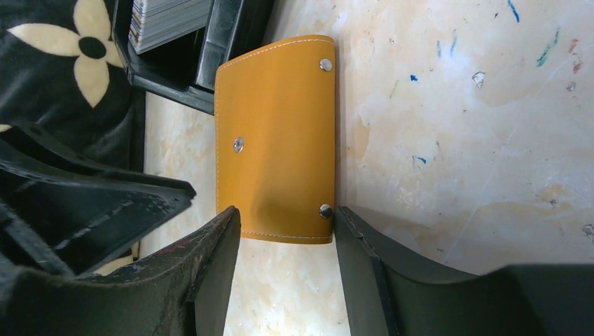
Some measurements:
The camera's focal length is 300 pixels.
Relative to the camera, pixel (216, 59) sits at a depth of 197 millimetres.
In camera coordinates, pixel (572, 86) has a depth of 86 millimetres.
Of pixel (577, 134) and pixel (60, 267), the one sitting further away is pixel (60, 267).
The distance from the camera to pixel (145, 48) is 238 millimetres.
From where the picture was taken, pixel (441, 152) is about 115 millimetres away.
